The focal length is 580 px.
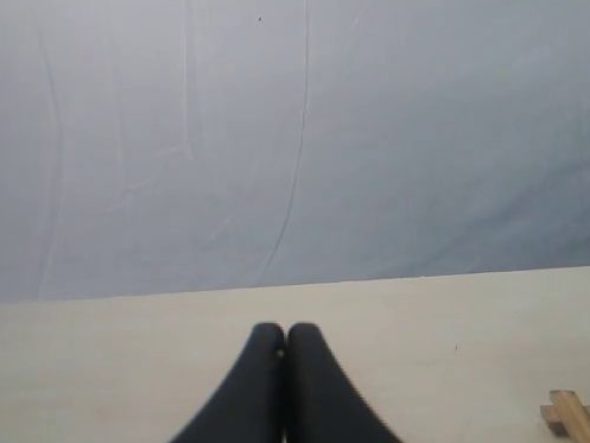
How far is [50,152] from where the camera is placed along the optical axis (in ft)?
2.622

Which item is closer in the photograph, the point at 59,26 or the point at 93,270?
the point at 59,26

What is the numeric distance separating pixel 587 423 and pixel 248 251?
51.9 cm

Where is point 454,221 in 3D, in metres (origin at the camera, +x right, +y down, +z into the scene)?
(0.236, 0.000, 0.874)

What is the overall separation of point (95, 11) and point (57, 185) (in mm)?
242

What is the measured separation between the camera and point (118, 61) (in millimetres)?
772

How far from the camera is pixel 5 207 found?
2.664 feet

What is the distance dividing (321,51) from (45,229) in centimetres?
45.9

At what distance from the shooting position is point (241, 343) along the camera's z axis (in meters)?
0.605

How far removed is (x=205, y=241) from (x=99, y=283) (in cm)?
16.7

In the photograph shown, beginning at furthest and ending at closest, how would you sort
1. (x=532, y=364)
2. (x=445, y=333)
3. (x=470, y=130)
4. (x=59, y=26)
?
(x=470, y=130), (x=59, y=26), (x=445, y=333), (x=532, y=364)

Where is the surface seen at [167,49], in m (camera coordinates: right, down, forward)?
(-0.169, -0.229, 0.773)

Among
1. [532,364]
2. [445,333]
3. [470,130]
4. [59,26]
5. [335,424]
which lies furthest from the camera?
[470,130]

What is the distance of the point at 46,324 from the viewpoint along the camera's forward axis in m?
0.684

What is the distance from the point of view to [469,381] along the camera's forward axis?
51.6cm

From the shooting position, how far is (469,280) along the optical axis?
2.315 ft

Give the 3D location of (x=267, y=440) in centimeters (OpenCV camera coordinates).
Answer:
(-0.4, 2.9, 7.8)

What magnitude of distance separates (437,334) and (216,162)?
15.47 inches

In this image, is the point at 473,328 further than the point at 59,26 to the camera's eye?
No

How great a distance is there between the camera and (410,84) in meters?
0.810

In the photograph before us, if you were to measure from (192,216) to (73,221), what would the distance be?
0.552ft

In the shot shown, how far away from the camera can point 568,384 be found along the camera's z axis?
19.84 inches

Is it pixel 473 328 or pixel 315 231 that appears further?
pixel 315 231
